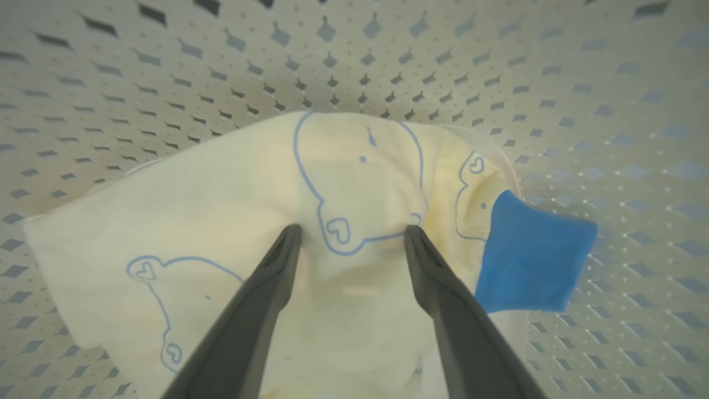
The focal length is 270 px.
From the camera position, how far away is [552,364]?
185 millimetres

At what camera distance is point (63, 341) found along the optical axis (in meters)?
0.131

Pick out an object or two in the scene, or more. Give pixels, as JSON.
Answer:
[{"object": "printed cloth", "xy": [221, 221]}]
